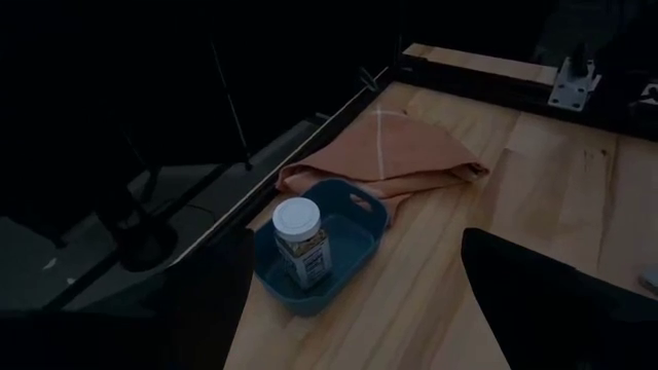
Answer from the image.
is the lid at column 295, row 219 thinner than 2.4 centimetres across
no
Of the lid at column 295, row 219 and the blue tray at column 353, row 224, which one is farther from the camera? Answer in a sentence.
Between the blue tray at column 353, row 224 and the lid at column 295, row 219, the greater distance from the camera belongs to the blue tray.
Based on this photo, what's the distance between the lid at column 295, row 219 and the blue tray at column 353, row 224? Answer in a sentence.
Measured point to point, the lid at column 295, row 219 and the blue tray at column 353, row 224 are 5.3 inches apart.
